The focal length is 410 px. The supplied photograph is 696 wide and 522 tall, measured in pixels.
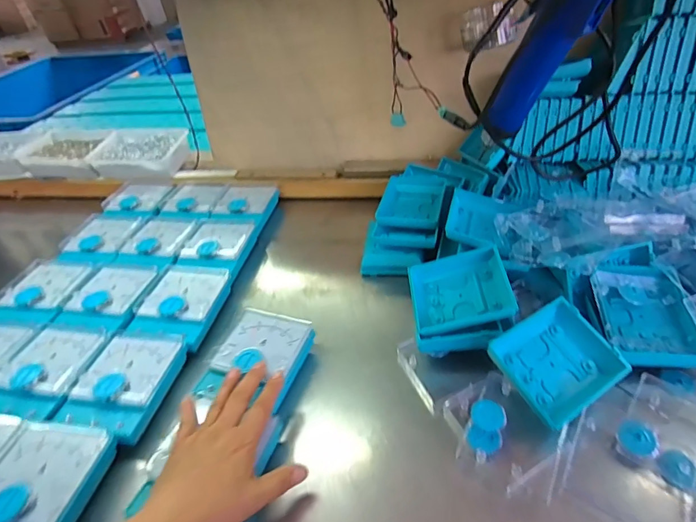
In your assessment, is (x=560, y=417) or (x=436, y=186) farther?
(x=436, y=186)

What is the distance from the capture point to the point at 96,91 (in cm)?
128.9

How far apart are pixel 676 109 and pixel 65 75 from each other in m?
2.18

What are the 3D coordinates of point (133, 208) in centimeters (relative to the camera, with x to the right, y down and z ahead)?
(-38.3, -9.8, 76.6)

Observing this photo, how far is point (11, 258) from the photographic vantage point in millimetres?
1122

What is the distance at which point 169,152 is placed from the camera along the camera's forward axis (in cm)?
81.6

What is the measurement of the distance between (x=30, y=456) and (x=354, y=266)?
41.3cm

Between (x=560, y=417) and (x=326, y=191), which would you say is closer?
(x=560, y=417)

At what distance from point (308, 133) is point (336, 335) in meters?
0.41

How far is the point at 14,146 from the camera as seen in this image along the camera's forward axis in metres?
0.96

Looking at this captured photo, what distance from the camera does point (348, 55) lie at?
2.210 feet

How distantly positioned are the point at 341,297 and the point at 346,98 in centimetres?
36.3

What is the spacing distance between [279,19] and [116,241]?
0.46 metres

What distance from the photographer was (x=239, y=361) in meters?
0.48

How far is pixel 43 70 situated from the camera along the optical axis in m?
1.76

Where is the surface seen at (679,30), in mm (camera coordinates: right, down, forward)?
(421, -292, 463)

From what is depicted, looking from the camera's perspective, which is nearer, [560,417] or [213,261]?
[560,417]

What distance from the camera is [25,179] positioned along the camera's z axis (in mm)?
922

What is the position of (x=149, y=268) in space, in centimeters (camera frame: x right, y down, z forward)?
(-29.0, 0.8, 63.4)

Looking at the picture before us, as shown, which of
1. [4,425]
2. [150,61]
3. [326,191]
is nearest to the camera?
[4,425]

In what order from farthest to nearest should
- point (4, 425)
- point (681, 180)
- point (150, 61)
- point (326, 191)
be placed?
point (150, 61) → point (326, 191) → point (681, 180) → point (4, 425)

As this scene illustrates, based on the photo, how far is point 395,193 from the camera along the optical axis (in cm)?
65.8

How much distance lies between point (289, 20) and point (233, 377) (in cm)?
58.2
